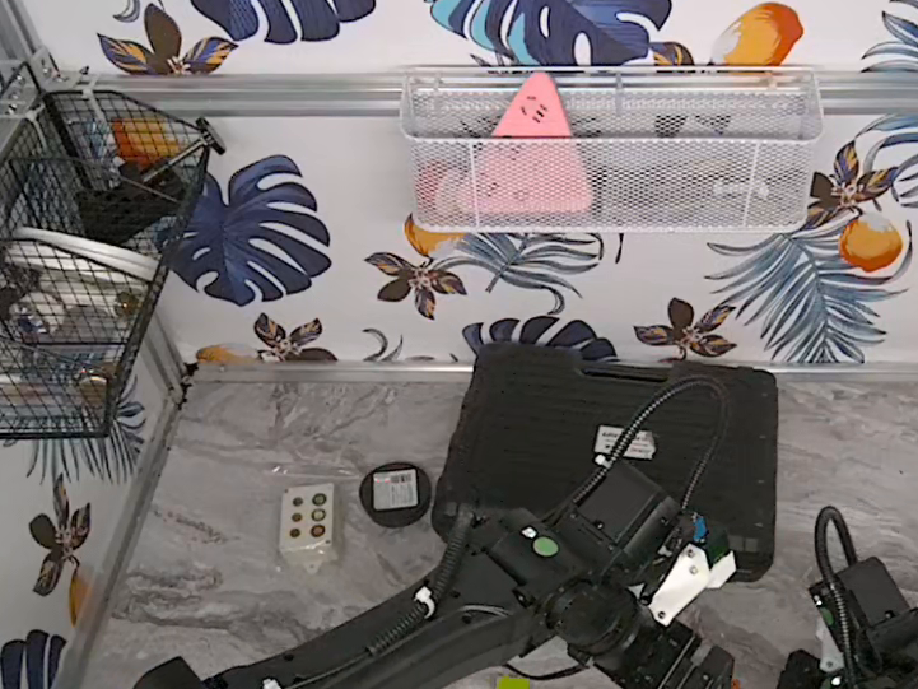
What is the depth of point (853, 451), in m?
1.168
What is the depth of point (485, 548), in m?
0.588
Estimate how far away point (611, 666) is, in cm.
72.2
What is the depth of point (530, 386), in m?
1.139
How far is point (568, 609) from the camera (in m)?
0.584
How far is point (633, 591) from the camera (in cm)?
70.7
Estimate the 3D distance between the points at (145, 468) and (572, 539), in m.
0.783
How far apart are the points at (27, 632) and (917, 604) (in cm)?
93.3
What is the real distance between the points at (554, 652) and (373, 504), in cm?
27.3
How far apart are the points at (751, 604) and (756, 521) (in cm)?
9.7
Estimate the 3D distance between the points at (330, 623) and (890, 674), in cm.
58.9
